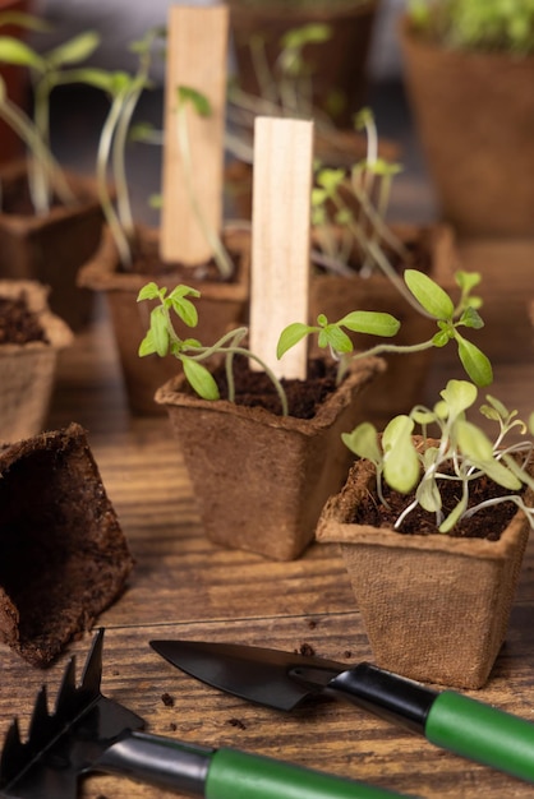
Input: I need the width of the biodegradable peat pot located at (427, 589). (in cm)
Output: approx. 5.9 centimeters
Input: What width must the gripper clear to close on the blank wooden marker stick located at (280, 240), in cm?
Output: approx. 1.9 centimeters
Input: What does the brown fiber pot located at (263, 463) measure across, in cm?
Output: approx. 5.8 centimeters
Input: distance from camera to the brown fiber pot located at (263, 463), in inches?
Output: approx. 22.7 inches
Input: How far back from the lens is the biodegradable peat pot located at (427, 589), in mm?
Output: approx. 513 millimeters
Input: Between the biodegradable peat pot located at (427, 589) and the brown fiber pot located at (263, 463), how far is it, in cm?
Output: approx. 8.5 centimeters
